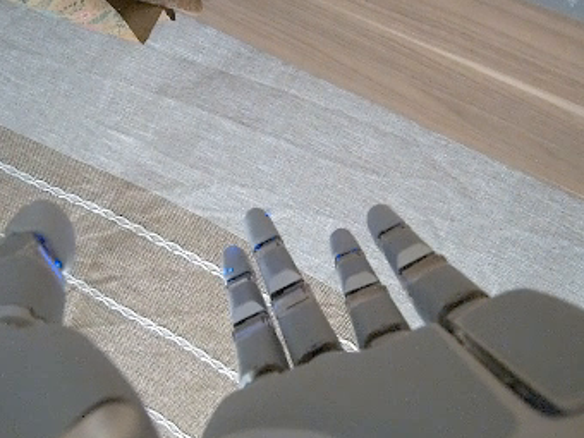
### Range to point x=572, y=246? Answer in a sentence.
Point x=572, y=246 sits 18.5 inches from the camera.

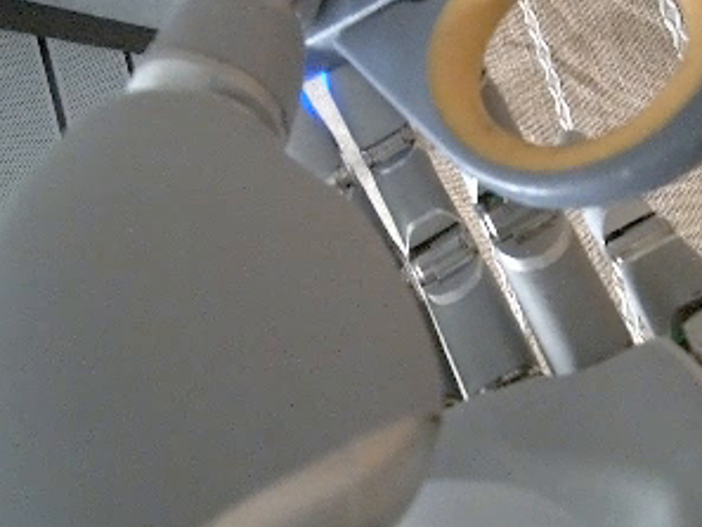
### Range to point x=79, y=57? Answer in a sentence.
Point x=79, y=57 sits 54.2 inches from the camera.

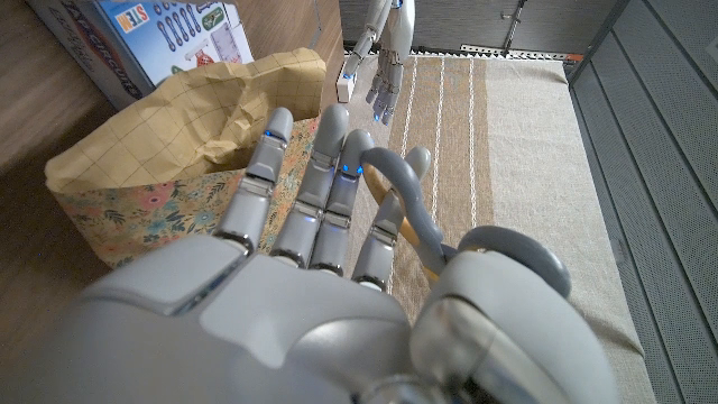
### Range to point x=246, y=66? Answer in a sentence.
Point x=246, y=66 sits 10.5 inches from the camera.

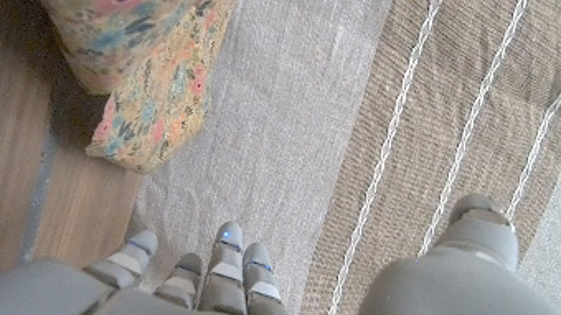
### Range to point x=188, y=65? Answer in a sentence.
Point x=188, y=65 sits 14.4 inches from the camera.

